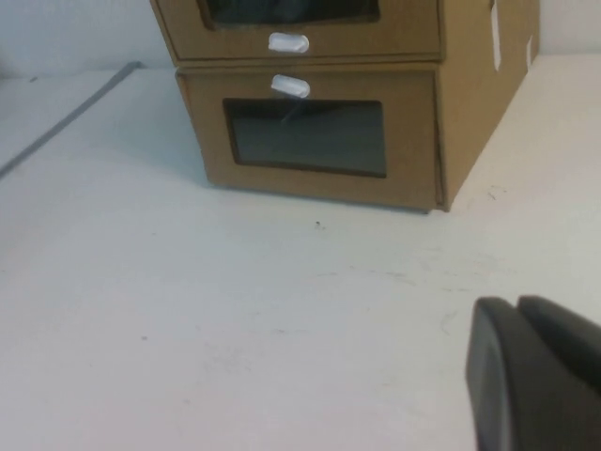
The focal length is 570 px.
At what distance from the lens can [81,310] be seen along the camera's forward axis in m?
0.543

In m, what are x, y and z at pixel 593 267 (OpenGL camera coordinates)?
(0.229, -0.027, -0.435)

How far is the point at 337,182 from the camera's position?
1.846 feet

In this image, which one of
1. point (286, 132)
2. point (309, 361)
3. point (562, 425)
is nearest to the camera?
point (562, 425)

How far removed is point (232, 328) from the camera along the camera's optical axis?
47.3 centimetres

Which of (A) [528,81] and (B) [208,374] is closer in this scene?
(B) [208,374]

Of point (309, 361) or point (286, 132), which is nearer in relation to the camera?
point (309, 361)

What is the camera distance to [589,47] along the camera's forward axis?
2.406 feet

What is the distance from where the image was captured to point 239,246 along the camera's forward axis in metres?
0.566

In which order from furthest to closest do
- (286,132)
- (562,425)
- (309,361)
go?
(286,132) > (309,361) > (562,425)

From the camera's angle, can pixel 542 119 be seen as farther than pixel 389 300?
Yes

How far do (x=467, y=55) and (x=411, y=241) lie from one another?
0.166 meters

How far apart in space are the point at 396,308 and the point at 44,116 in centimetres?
81.1

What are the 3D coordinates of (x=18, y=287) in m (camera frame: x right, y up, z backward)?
(-0.288, -0.058, -0.601)

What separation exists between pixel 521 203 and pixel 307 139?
0.207 meters

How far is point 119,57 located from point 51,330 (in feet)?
2.284

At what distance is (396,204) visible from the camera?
1.769 feet

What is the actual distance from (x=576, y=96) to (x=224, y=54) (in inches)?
15.91

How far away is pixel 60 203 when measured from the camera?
742mm

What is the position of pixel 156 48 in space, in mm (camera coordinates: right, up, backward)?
(-246, 332, -1031)

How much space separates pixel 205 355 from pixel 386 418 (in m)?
0.157

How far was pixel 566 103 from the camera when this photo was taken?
0.642 metres

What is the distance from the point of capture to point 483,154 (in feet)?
1.963
